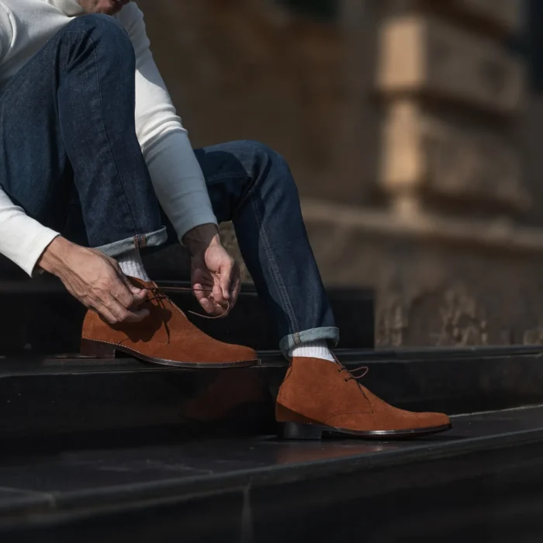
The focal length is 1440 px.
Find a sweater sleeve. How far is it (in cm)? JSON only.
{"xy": [166, 137], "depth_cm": 260.5}
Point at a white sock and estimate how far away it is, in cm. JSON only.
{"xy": [313, 351], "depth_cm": 254.7}
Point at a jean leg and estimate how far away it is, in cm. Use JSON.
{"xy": [270, 236], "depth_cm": 258.8}
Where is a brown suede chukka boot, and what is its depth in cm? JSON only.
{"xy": [160, 338], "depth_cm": 243.4}
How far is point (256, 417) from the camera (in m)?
2.591
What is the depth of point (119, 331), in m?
2.427
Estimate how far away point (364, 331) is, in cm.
332.6
